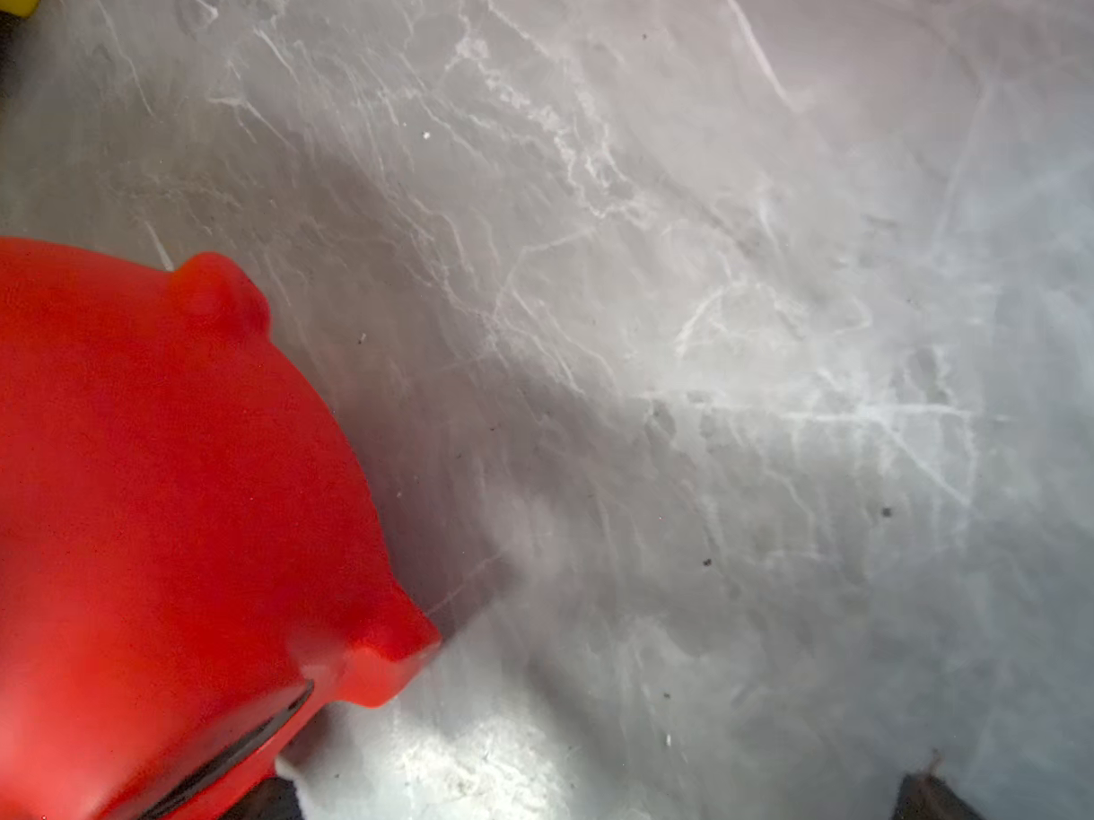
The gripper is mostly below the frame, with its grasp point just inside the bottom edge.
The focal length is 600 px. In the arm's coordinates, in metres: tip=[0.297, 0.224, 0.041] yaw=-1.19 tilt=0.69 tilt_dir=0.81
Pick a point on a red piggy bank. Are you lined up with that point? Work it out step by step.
Red piggy bank: pixel (62, 495)
Spot straight below the gripper: (648, 757)
Gap right in the image ~ -0.052 m
Gap up in the image ~ 0.042 m
Image right, in the arm's axes = (cos(yaw), sin(yaw)) = (cos(-1.19), sin(-1.19)) = (0.372, -0.928)
Image up, in the arm's axes = (-sin(yaw), cos(yaw)) = (0.928, 0.372)
Move = gap right * image right + gap up * image up = -0.052 * (0.372, -0.928) + 0.042 * (0.928, 0.372) = (0.020, 0.064) m
Target = tip + move = (0.297, 0.224) + (0.020, 0.064) = (0.317, 0.288) m
Length of the move = sqrt(0.020**2 + 0.064**2) = 0.067 m
Lined up (within 0.02 m)? 0.067 >= 0.02, so no
